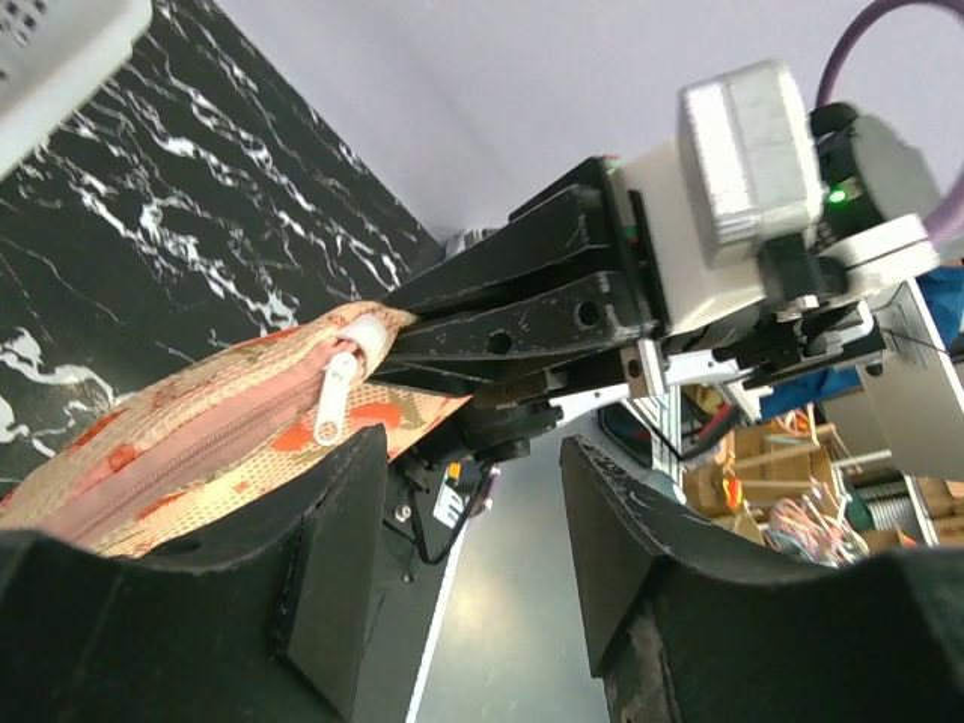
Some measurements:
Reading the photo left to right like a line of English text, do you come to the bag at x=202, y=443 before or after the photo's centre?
before

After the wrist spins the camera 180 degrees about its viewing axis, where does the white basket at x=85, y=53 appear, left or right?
right

